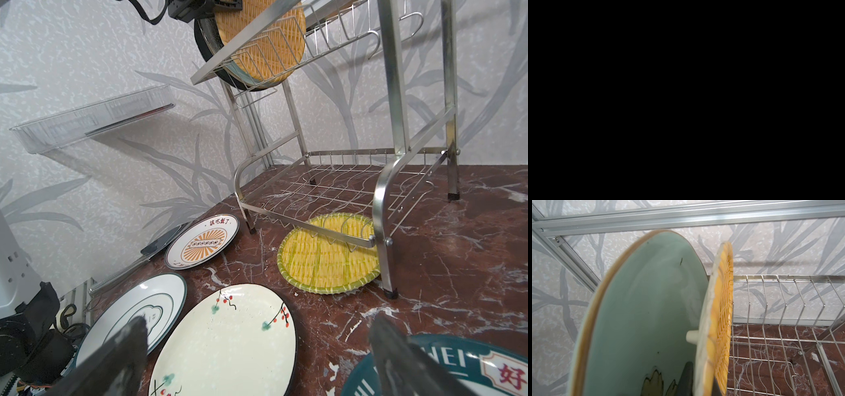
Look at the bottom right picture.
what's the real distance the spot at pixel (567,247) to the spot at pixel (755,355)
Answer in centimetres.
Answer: 63.9 centimetres
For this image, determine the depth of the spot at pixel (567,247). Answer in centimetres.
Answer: 40.0 centimetres
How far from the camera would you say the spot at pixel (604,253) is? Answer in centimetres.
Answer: 41.2 centimetres
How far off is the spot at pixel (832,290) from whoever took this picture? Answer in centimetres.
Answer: 38.2 centimetres
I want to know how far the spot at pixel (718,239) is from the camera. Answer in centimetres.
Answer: 32.6 centimetres
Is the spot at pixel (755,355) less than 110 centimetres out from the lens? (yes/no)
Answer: yes
